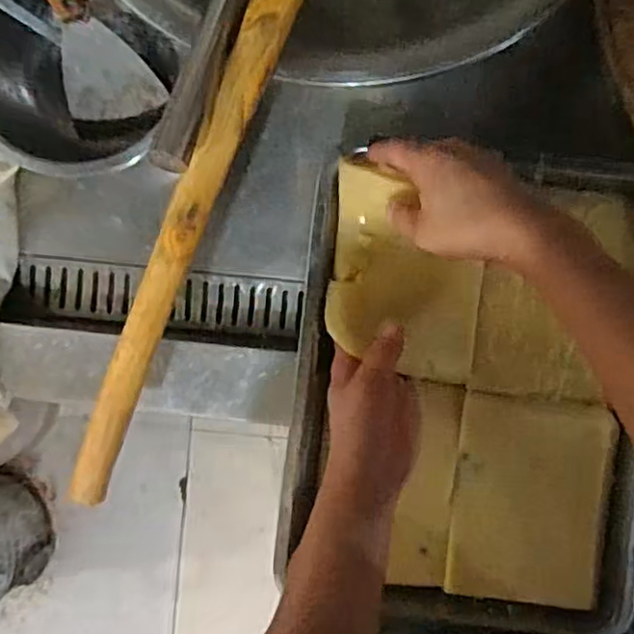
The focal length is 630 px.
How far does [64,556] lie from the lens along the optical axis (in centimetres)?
154.9

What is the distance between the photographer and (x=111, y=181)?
2.037ft

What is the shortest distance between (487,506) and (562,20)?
437 millimetres

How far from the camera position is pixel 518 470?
0.509 metres

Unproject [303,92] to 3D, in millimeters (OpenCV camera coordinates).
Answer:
(-8, -205, 575)

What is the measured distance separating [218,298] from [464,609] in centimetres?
34.8

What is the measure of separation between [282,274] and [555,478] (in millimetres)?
303

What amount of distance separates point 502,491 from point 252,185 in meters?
0.350

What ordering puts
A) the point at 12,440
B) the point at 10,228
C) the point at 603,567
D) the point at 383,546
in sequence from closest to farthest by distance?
the point at 383,546 < the point at 603,567 < the point at 10,228 < the point at 12,440

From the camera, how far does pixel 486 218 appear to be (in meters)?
0.385

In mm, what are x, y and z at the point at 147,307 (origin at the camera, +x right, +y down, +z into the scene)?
(-109, -8, 456)

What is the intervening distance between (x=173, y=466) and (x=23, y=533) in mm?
305

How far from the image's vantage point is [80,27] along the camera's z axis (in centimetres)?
56.9

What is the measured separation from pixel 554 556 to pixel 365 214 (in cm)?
31.6

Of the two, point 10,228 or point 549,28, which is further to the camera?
point 10,228

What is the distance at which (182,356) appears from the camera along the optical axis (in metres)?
0.582

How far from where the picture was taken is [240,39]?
1.415 feet

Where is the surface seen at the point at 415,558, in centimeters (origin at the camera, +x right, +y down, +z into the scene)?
(8.6, 19.7, 52.5)

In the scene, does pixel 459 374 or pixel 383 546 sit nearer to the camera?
pixel 383 546

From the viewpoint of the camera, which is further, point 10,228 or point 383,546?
point 10,228

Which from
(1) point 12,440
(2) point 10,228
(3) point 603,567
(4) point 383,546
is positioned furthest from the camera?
(1) point 12,440

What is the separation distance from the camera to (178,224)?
44.8 centimetres

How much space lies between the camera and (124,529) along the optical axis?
1.496 meters
